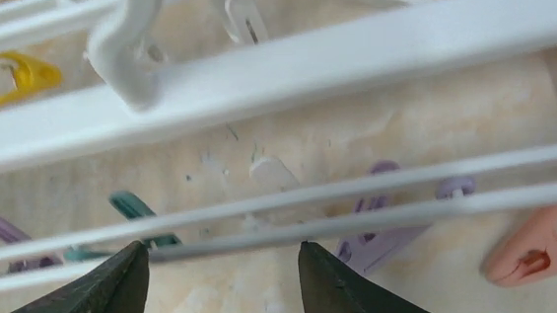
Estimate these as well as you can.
**Question:** Rotating the image by a full turn, which half holds the pink clothespin at pixel (536,255), right or left?
**Answer:** Right

**Question:** Sweeping left in the camera image, does the gripper travel toward or away from the pink clothespin at pixel (536,255)?
**Answer:** Away from

